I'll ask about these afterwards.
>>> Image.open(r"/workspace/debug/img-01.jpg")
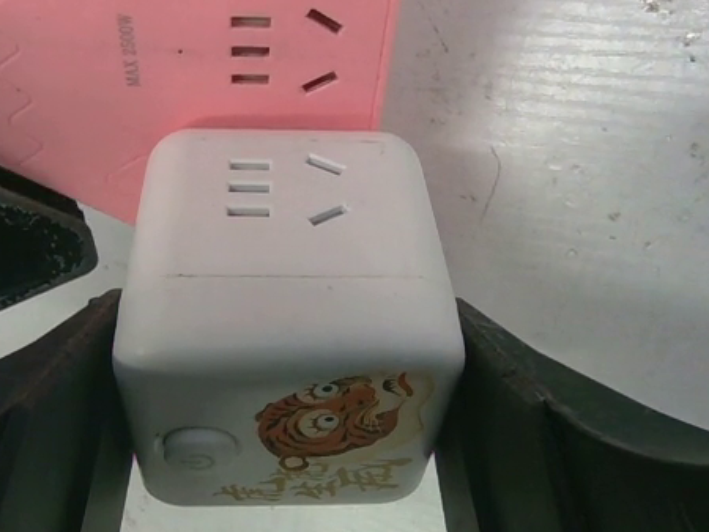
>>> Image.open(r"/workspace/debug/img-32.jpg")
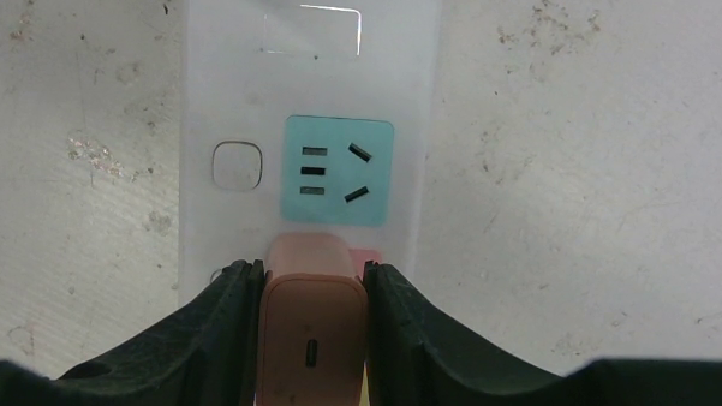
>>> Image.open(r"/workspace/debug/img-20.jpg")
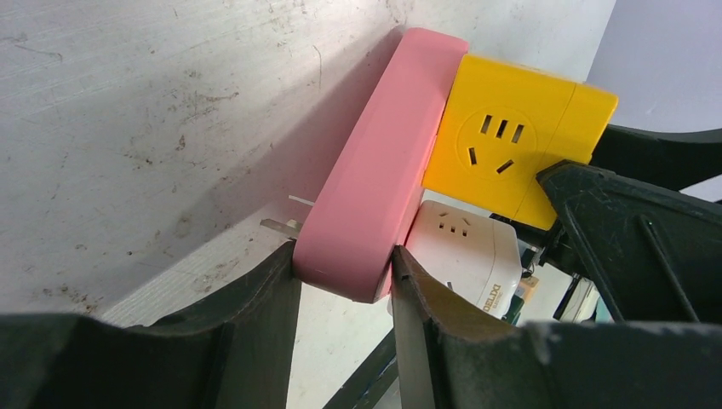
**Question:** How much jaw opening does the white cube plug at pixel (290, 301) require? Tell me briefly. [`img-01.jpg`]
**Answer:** About 2.1 inches, judging by the image.

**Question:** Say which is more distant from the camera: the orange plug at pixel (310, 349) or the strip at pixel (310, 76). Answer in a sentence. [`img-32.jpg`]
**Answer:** The strip is deeper.

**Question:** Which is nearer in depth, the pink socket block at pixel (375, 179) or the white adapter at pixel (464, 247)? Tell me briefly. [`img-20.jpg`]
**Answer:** The pink socket block, it seems.

